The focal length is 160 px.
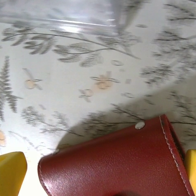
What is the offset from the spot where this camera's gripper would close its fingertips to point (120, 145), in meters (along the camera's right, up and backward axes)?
(0.009, 0.006, -0.005)

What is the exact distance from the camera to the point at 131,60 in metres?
0.105

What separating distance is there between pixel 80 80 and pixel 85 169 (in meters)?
0.061

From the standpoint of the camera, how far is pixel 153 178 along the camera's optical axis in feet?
0.296

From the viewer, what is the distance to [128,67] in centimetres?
10.6

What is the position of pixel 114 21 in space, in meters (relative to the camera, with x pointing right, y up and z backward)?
(0.011, 0.049, -0.102)

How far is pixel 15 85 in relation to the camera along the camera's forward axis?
0.459ft

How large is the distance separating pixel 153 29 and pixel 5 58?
4.71 inches

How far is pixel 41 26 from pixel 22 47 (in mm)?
24

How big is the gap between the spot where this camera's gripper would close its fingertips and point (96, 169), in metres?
0.014

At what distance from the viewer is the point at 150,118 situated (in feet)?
0.356

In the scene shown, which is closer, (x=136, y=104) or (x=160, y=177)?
(x=160, y=177)

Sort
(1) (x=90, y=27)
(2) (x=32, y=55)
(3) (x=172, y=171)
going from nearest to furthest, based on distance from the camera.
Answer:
(3) (x=172, y=171) < (1) (x=90, y=27) < (2) (x=32, y=55)

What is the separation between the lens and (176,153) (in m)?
0.085

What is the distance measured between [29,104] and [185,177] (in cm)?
12.6

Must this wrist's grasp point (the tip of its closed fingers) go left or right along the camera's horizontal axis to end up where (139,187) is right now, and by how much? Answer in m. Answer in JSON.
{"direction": "right", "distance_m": 0.020}

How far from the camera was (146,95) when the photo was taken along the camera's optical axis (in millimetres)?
106

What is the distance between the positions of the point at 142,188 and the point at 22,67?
126mm

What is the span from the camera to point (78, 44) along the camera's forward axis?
0.373 feet

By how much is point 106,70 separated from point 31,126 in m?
0.086

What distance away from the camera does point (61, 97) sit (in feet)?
0.418

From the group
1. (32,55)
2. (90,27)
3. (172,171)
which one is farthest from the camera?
(32,55)

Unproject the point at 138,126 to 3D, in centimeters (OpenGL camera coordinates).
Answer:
(2.6, -1.8, -10.2)

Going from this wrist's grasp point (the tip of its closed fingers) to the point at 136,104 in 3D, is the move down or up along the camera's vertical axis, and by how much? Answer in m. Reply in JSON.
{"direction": "up", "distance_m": 0.031}

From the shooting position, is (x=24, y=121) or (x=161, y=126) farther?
(x=24, y=121)

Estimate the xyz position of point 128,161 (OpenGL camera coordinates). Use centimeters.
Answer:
(1.8, -3.7, -9.4)

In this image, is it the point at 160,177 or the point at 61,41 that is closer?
the point at 160,177
